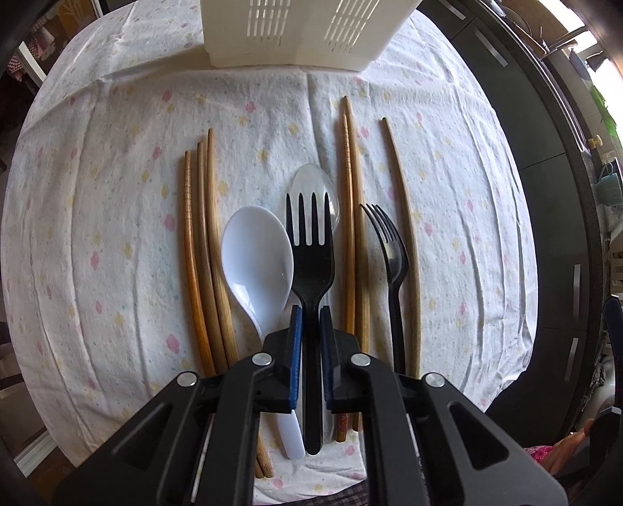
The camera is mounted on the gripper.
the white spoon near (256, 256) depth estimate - 124 mm.
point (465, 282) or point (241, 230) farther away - Point (465, 282).
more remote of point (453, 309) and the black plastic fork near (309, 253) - Point (453, 309).
